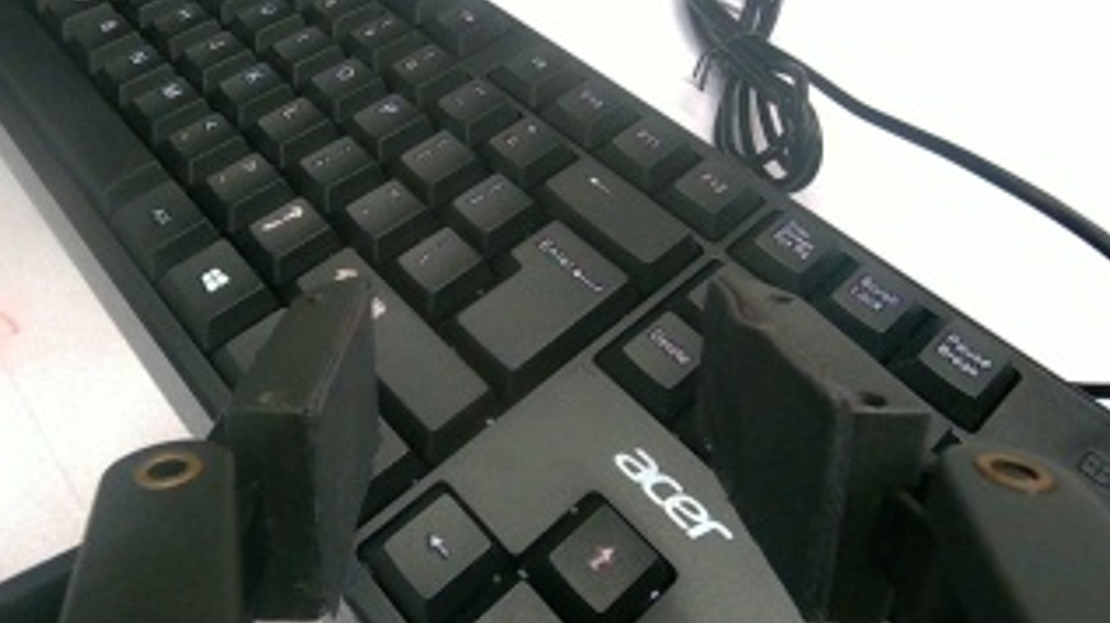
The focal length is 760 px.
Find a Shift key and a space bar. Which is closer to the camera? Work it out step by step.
Shift key: at (540, 316), depth ≈ 15.0 cm
Space bar: at (113, 166), depth ≈ 17.9 cm
Compare the depths: 15.0 < 17.9
Answer: Shift key
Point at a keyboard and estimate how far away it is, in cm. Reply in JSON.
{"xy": [295, 124], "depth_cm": 18.4}
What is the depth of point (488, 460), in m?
0.136
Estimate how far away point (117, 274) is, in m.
0.166
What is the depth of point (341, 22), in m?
0.209
